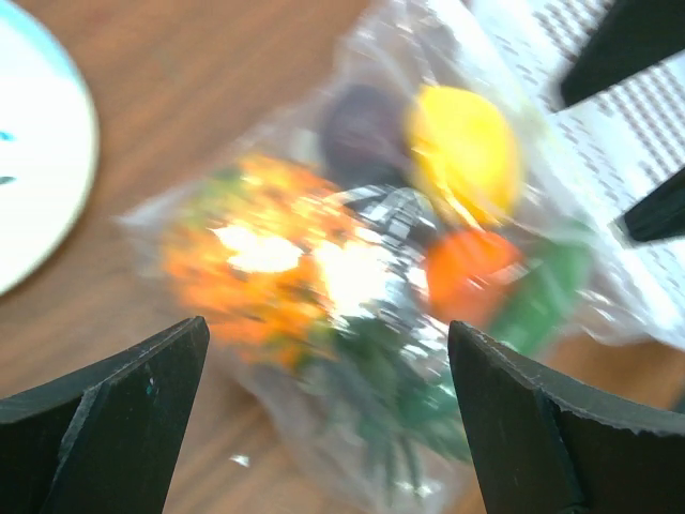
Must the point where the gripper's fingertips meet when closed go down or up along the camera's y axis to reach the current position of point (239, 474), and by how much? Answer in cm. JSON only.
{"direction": "down", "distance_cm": 10.5}

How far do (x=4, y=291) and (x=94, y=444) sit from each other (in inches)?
8.43

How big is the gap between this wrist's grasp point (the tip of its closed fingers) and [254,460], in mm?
152

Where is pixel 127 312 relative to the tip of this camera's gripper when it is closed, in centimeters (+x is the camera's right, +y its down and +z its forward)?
(-12.5, 0.7, 10.1)

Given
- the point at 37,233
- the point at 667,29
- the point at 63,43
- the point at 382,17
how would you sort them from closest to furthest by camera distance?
the point at 667,29
the point at 37,233
the point at 63,43
the point at 382,17

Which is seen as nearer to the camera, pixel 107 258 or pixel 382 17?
pixel 107 258

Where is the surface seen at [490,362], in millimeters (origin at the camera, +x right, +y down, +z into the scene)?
(36, 26, 107)

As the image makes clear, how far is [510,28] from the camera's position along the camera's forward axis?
33.2 cm

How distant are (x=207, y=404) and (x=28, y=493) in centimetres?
19.6

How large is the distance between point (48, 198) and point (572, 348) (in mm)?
365

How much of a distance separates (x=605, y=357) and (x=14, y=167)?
1.372ft

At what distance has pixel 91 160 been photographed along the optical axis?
0.248 meters

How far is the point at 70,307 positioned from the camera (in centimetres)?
24.3

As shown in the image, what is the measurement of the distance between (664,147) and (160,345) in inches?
16.13

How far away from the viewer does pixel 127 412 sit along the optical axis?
3.73 inches

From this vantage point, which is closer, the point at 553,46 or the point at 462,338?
the point at 462,338

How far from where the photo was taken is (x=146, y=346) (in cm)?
11.3

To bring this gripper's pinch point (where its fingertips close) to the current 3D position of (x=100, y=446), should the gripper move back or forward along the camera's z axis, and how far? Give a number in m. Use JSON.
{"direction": "back", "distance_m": 0.064}

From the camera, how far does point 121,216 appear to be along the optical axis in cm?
25.6

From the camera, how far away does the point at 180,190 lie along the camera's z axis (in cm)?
26.5

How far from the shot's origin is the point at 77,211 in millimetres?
244

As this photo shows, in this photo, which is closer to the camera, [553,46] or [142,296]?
[142,296]

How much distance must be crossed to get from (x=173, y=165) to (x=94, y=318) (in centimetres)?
10.5

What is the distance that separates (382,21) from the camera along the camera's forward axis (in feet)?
1.030

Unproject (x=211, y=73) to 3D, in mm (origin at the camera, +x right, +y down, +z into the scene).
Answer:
(-94, -127, 280)

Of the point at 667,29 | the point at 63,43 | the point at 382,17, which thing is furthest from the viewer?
the point at 382,17

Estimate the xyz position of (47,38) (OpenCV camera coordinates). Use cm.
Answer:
(-18.2, -13.4, 24.9)
